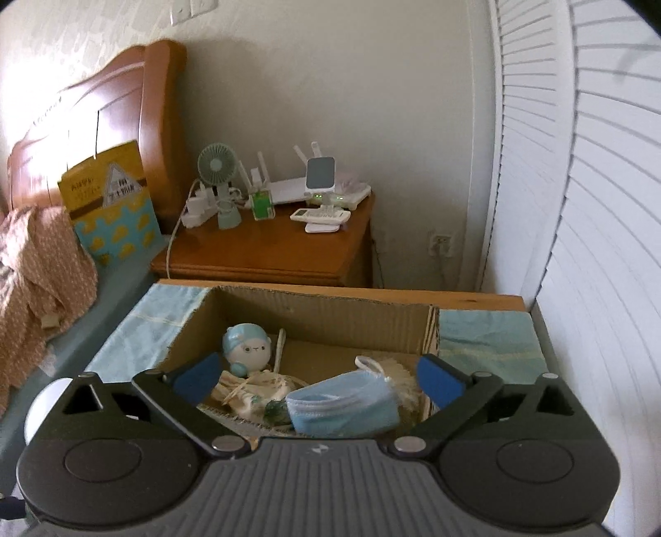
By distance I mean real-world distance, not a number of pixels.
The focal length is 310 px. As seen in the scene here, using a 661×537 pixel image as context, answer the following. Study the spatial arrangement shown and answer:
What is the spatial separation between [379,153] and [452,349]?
631mm

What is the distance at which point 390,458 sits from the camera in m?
0.05

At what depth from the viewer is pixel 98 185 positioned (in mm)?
616

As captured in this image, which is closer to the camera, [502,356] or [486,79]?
[502,356]

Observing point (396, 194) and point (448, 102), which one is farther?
point (396, 194)

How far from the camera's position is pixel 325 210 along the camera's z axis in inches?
27.00

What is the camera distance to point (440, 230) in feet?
2.81

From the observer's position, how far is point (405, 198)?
82.3cm

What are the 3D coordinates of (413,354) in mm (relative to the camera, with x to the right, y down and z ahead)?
(90, 68, 288)

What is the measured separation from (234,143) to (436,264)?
0.73 m

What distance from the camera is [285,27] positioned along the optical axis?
1.956ft

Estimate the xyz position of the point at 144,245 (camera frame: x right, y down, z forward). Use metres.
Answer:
(-0.504, -0.110, 0.769)

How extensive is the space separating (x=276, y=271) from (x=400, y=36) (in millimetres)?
645

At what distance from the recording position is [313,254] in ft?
1.93

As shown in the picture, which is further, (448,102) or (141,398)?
(448,102)

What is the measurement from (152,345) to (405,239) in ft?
2.48

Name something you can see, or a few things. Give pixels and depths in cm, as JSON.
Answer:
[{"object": "blue-capped plush doll", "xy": [247, 349], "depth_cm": 26.9}, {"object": "cardboard box", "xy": [313, 308], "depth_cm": 29.3}, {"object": "blue face mask", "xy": [342, 408], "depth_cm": 20.4}, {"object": "wooden nightstand", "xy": [269, 256], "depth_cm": 60.0}]

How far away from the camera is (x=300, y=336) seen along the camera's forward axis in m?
0.32
